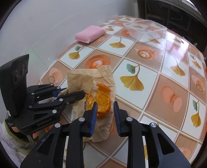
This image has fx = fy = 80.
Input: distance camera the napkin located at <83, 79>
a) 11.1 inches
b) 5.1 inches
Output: b) 5.1 inches
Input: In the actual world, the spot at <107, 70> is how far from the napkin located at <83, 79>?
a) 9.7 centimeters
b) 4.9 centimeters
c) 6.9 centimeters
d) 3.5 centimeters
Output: b) 4.9 centimeters
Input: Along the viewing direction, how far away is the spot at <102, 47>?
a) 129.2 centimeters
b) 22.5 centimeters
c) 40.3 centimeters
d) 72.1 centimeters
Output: b) 22.5 centimeters
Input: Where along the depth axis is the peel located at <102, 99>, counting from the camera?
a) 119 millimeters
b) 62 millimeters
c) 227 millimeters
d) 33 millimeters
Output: a) 119 millimeters
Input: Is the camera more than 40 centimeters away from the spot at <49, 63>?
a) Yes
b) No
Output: b) No
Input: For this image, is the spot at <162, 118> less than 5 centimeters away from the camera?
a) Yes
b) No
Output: b) No
